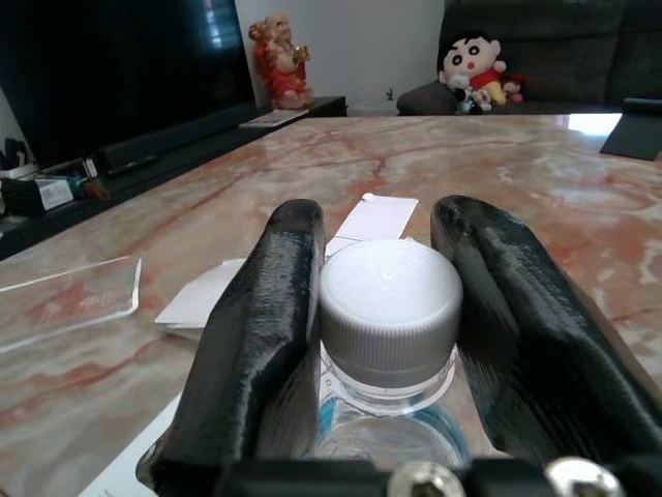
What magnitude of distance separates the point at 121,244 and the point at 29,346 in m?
0.181

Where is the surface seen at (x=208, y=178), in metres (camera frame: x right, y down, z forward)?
(-0.206, -0.111, 0.711)

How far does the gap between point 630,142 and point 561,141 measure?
98 mm

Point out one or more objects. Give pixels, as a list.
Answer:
- small clear plastic bottle (390, 304)

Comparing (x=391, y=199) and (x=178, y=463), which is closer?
(x=178, y=463)

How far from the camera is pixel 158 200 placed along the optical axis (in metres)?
0.645

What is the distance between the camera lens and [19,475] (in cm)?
24.9

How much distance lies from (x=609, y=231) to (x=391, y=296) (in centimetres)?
41.4

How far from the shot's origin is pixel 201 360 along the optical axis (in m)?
0.063

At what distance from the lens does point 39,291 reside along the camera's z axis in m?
0.436

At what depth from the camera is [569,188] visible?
0.485 meters

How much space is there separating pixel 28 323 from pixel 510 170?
1.896 ft

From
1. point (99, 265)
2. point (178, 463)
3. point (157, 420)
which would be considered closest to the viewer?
point (178, 463)

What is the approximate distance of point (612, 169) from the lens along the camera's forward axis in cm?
51.9

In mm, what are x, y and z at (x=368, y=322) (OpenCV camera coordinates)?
(6, 13, 68)

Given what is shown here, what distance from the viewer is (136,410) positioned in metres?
0.279

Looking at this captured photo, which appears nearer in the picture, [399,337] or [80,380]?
[399,337]

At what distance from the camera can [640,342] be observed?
273 mm
